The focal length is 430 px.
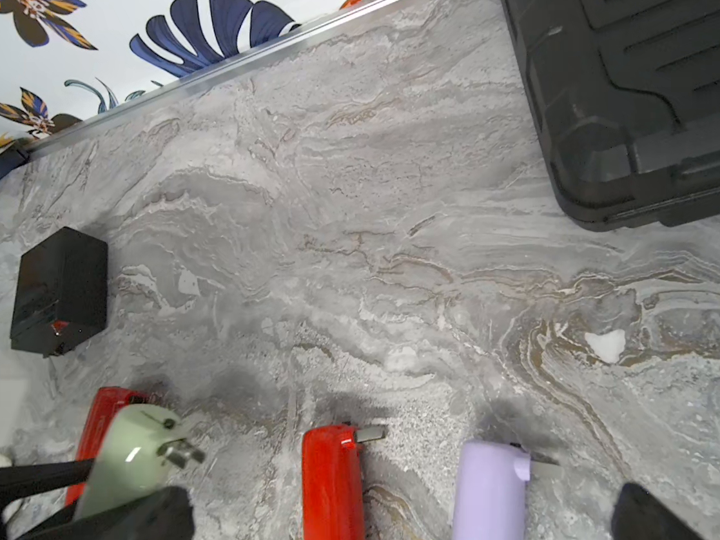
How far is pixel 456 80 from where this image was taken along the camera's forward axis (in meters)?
0.348

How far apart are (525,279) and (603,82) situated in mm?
117

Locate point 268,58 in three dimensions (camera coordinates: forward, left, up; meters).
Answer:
(0.490, 0.098, 0.217)

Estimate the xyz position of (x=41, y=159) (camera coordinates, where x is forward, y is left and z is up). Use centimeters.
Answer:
(65.8, 44.1, 14.5)

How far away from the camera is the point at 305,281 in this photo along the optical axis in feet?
1.185

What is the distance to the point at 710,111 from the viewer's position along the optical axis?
0.582 feet

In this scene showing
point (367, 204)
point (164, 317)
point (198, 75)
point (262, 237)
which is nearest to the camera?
point (367, 204)

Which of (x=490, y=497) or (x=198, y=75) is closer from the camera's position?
(x=490, y=497)

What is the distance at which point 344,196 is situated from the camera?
369 mm

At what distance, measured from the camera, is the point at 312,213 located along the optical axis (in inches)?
14.98

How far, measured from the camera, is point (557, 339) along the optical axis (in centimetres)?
25.3

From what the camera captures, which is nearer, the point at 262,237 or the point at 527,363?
the point at 527,363

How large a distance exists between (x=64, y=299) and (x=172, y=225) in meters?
0.113

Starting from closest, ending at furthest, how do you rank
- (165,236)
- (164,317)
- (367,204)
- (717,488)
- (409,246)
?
(717,488), (409,246), (367,204), (164,317), (165,236)

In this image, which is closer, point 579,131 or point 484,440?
point 579,131

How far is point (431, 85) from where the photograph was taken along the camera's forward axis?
359 mm

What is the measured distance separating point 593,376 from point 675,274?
0.072 meters

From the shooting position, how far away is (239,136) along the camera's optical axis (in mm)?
461

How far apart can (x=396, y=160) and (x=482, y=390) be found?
184mm

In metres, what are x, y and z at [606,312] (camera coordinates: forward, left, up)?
(0.243, -0.147, -0.024)

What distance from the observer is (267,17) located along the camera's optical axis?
0.495m

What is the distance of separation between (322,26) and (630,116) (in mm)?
362

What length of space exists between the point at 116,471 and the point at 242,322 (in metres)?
0.149
